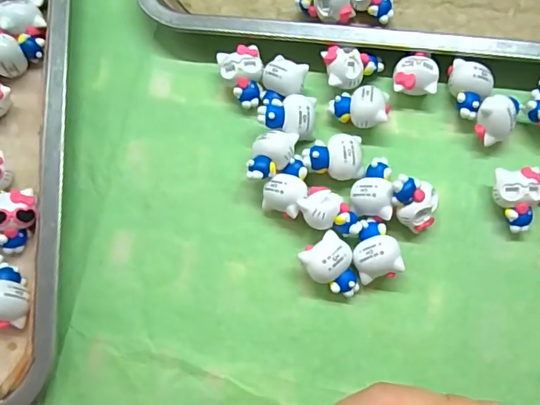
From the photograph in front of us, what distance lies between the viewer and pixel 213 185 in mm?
285

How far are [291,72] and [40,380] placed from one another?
0.211 meters

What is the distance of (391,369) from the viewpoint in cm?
24.3

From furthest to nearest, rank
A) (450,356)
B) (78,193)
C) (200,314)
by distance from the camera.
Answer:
(78,193)
(200,314)
(450,356)

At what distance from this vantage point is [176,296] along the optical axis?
270 millimetres

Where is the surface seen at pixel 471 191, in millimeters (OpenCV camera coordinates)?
(116, -6, 261)

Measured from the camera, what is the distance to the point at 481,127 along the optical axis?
0.843ft

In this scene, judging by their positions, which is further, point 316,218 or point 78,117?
point 78,117

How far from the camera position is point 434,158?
0.882 feet

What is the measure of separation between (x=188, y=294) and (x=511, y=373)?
179 mm

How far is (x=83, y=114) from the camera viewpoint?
30.8 centimetres

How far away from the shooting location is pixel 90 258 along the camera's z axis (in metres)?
0.282

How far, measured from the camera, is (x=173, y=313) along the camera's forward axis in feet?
0.878

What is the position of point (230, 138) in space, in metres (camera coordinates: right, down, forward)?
(-0.023, -0.038, 0.290)

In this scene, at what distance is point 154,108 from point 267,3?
3.87 inches

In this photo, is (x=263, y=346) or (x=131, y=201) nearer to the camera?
(x=263, y=346)

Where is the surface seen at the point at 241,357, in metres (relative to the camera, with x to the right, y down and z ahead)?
(-0.015, 0.083, 0.256)

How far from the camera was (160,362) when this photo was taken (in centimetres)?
26.0

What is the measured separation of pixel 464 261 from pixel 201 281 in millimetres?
146

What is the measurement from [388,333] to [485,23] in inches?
7.88

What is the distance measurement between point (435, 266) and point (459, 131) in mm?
82

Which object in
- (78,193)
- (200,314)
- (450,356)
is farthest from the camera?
(78,193)
